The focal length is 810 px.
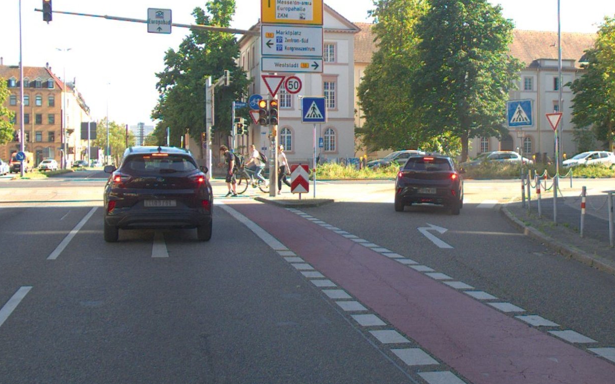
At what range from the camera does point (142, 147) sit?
1433 centimetres

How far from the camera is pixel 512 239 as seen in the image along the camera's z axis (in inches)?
616

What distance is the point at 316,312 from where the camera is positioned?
26.0 feet

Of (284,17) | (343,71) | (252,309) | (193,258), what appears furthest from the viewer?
(343,71)

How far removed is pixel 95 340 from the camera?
22.5 ft

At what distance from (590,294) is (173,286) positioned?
478cm

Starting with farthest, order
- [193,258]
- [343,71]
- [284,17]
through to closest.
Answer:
[343,71] → [284,17] → [193,258]

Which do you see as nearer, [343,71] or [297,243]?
[297,243]

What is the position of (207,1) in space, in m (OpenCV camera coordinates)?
(-8.96, -16.44, 74.01)

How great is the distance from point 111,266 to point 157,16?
54.0 feet

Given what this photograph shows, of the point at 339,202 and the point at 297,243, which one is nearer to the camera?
the point at 297,243

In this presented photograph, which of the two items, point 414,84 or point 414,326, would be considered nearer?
point 414,326

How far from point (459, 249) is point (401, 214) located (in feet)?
24.3

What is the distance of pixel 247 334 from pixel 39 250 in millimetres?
6610

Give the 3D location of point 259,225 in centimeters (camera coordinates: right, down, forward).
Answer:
(-98, 65, 1694)

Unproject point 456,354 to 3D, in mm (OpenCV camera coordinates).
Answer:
(1171, 1219, 6391)

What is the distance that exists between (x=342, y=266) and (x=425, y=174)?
10.2m

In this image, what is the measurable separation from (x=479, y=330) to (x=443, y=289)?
83.3 inches

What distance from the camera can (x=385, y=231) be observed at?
16.4 m

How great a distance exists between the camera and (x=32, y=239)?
1423cm

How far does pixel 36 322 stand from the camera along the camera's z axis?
7.46 m

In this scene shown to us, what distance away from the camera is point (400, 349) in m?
6.57

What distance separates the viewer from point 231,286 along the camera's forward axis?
9.52 metres
